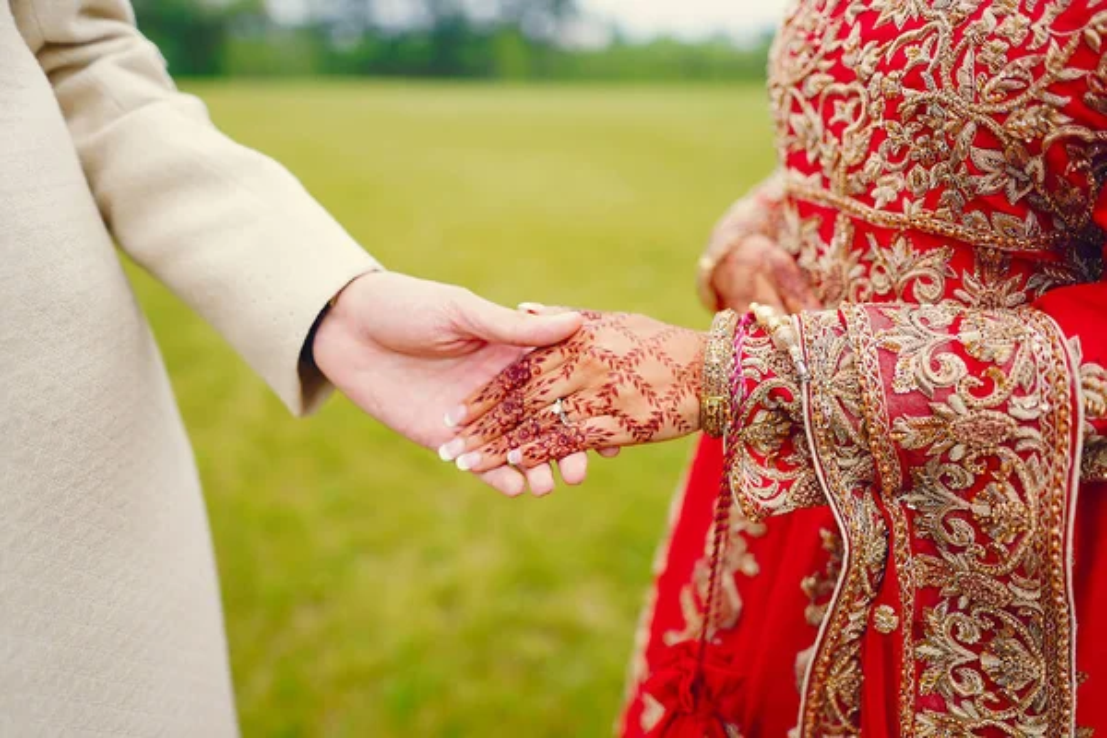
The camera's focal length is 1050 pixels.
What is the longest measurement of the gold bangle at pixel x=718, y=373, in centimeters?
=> Around 6.3 cm.
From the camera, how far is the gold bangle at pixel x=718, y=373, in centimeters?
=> Around 52.5 cm.
